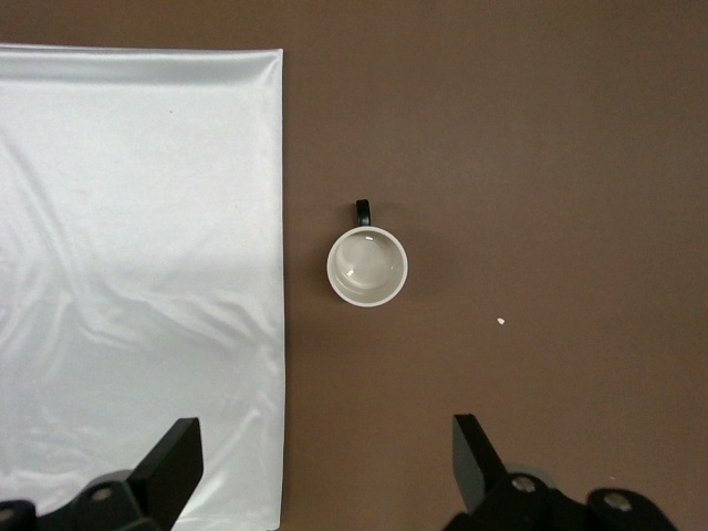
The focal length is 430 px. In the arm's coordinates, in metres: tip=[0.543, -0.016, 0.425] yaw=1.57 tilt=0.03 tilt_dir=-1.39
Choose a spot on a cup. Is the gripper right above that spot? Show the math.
Cup: at (367, 260)
Where the gripper would land: (354, 273)
Gap right in the picture ≈ 0.018 m
Gap up in the picture ≈ 0.018 m
Picture right, in the arm's axes = (cos(yaw), sin(yaw)) = (cos(1.57), sin(1.57)) = (0.001, 1.000)
Picture up, in the arm's axes = (-sin(yaw), cos(yaw)) = (-1.000, 0.001)
Move = gap right × picture right + gap up × picture up = 0.018 × (0.001, 1.000) + 0.018 × (-1.000, 0.001) = (-0.018, 0.018) m
New position = tip + move = (0.543, -0.016) + (-0.018, 0.018) = (0.525, 0.002) m
Distance to move = √((-0.018)² + 0.018²) = 0.025 m
Lined up (within 0.02 m)? 0.025 ≥ 0.02, so no
